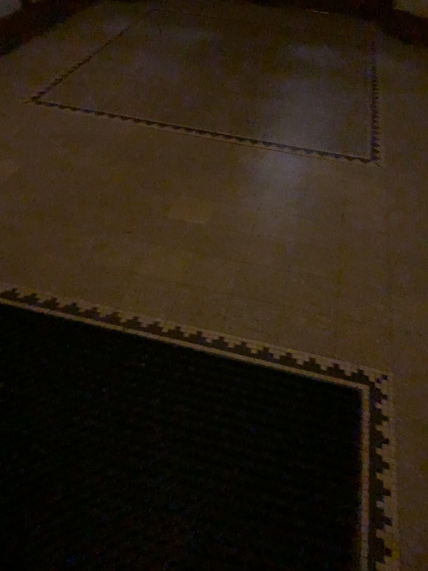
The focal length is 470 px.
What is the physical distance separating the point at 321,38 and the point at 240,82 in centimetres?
141

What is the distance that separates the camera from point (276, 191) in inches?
94.4

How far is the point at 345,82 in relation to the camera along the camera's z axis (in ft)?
11.7

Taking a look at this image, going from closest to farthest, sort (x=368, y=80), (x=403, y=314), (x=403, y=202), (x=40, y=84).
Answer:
(x=403, y=314) < (x=403, y=202) < (x=40, y=84) < (x=368, y=80)

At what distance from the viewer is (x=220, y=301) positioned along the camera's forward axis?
5.93 ft

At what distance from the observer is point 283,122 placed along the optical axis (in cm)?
297

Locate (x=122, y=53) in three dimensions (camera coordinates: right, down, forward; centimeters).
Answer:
(-70, -174, 366)

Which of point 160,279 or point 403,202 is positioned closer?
point 160,279

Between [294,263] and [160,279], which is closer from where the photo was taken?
[160,279]

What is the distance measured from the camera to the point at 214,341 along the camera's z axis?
1.66 meters

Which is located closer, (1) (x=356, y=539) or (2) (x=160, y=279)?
(1) (x=356, y=539)

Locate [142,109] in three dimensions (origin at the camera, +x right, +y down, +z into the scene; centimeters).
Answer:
(-44, -107, 298)

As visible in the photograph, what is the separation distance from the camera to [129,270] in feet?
6.23

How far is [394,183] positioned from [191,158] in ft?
3.60

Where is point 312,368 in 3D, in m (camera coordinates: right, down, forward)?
(0.33, 0.30, 1.60)

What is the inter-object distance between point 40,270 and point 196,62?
8.10ft

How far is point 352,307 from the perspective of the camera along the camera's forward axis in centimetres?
182

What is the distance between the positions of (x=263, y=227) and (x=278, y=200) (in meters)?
0.25

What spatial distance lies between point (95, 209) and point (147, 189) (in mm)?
286

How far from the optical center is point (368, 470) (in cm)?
135

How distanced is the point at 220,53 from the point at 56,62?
1284mm

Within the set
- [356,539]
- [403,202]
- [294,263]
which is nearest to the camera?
[356,539]

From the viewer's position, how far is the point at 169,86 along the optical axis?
3262 mm
